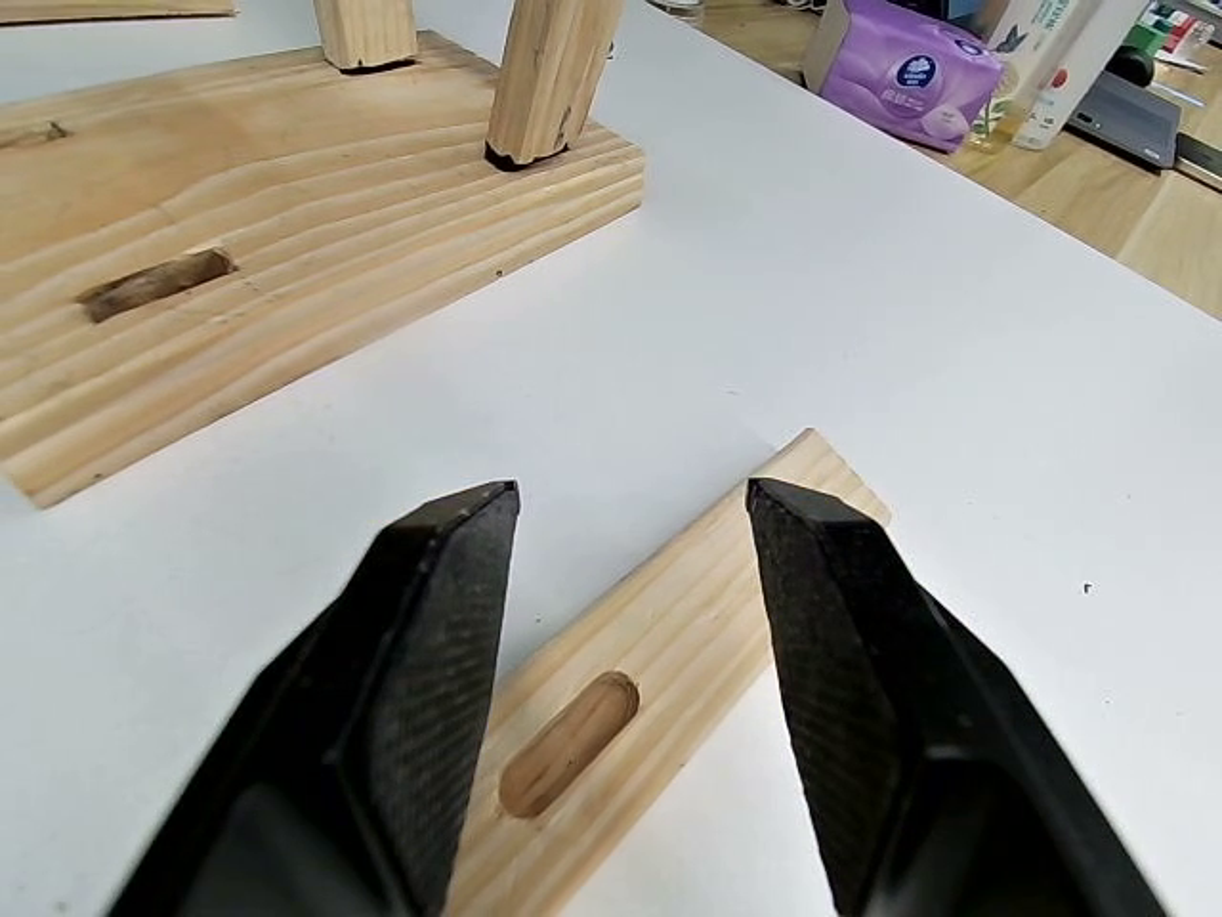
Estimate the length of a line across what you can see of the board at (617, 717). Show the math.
Real size ≈ 3.8 cm
Endpoints: (541, 652), (679, 770)
Apparent size = √((679 − 541)² + (770 − 652)²) = 182 px
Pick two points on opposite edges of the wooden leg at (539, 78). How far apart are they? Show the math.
Real size ≈ 3.6 cm
Endpoints: (500, 70), (595, 91)
Apparent size = √((595 − 500)² + (91 − 70)²) = 97 px
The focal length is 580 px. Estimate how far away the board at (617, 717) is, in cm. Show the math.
Depth = focal length × real size / apparent size = 580 × 3.8 / 182 = 12.1 cm
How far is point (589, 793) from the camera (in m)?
0.115
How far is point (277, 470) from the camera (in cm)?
15.3
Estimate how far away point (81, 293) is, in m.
0.148
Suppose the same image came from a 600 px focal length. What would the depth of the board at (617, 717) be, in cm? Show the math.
Depth = focal length × real size / apparent size = 600 × 3.8 / 182 = 12.5 cm
